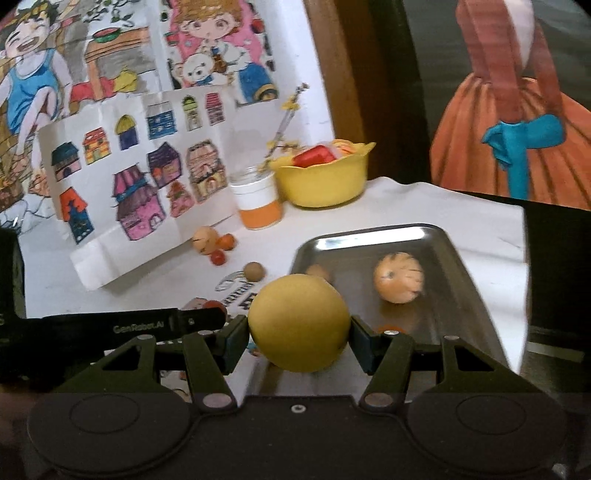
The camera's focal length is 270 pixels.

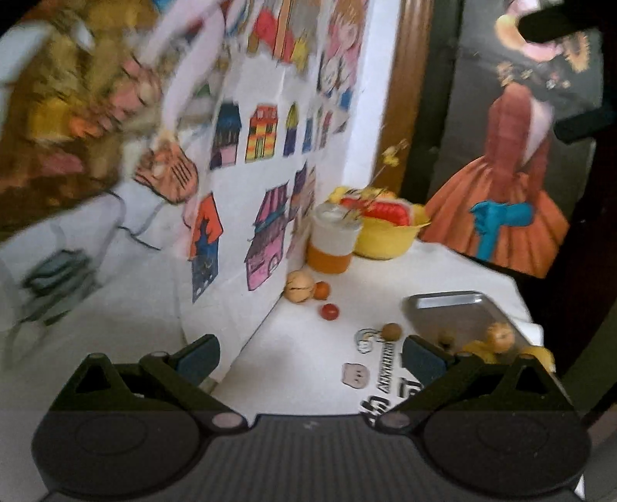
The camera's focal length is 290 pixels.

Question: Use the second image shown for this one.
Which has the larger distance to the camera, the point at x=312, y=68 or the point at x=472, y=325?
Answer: Of the pair the point at x=312, y=68 and the point at x=472, y=325, the one farther out is the point at x=472, y=325.

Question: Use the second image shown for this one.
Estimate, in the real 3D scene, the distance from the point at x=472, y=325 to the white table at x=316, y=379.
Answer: Between the point at x=472, y=325 and the white table at x=316, y=379, the distance is 302 mm.

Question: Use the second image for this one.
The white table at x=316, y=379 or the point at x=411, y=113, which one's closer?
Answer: Between the point at x=411, y=113 and the white table at x=316, y=379, the one that comes first in depth is the white table at x=316, y=379.

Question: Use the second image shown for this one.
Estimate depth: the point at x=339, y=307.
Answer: The estimated depth of the point at x=339, y=307 from the camera is 438 mm.

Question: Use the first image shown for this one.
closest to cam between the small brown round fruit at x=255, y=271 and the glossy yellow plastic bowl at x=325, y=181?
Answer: For the small brown round fruit at x=255, y=271 versus the glossy yellow plastic bowl at x=325, y=181, closer to the camera is the small brown round fruit.

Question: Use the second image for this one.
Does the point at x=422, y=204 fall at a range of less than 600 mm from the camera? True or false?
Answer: False

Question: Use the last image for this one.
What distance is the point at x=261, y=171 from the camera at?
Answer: Looking through the camera, the point at x=261, y=171 is about 237 mm away.

